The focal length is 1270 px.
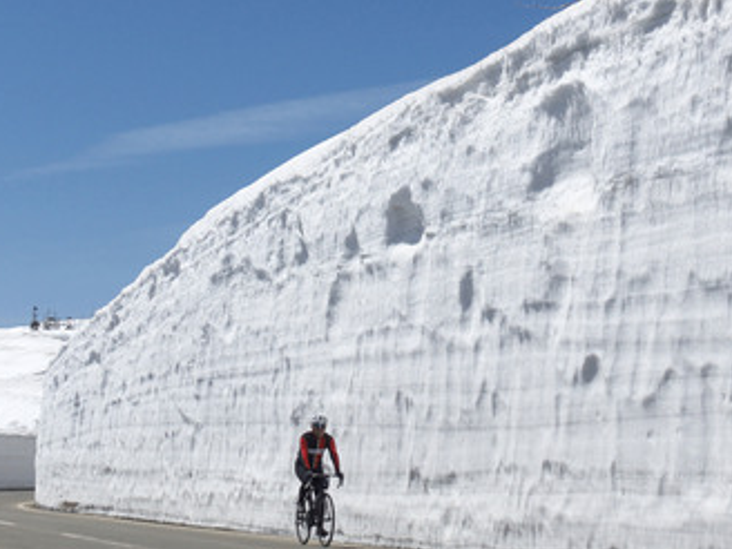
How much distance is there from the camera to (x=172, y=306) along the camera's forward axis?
27388mm

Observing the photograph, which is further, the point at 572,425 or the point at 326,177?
the point at 326,177

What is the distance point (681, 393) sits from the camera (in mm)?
12966

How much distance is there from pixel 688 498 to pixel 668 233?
286cm

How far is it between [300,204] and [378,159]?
2607 millimetres

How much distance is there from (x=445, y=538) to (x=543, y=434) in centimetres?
225

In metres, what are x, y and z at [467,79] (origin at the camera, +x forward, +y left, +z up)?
(18.49, -1.49, 2.86)

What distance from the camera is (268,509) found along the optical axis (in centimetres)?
2129

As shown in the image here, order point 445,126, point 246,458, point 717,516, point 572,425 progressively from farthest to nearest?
point 246,458, point 445,126, point 572,425, point 717,516

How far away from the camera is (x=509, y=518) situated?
1517 cm

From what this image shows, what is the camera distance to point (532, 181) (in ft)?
54.3

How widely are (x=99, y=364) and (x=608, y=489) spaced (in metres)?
19.7

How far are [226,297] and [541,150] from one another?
9884mm

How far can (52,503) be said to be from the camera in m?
31.7

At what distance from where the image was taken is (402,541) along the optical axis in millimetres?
17241

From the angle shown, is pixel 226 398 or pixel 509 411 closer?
pixel 509 411

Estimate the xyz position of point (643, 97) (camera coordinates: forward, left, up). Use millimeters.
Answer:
(14573, -3216, 2051)

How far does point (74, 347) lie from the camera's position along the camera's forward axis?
3350 cm

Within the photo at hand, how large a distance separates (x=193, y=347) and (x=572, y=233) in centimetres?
1212

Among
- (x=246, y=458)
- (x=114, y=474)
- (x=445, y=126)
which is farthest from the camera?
(x=114, y=474)

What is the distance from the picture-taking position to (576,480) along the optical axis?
14219mm

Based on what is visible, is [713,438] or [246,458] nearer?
[713,438]

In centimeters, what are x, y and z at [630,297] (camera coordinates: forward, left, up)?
(1399, -291, -26)
